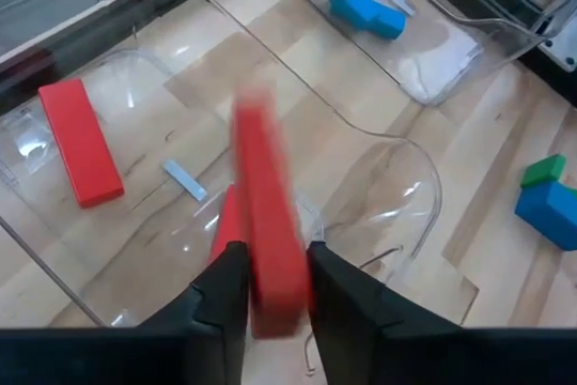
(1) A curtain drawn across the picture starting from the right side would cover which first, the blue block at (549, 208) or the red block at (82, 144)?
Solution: the blue block
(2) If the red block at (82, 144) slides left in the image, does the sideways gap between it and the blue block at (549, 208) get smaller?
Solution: no
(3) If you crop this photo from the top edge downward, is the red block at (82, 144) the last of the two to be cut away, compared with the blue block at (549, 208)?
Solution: no
